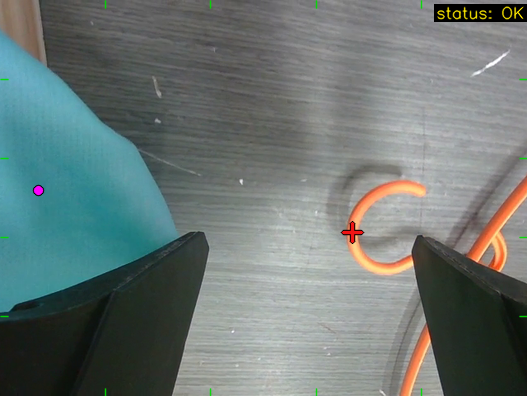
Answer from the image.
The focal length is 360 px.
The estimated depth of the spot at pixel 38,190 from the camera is 0.131 meters.
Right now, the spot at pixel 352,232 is 0.065 meters from the gripper tips.
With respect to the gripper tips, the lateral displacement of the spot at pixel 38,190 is 0.100 meters left.
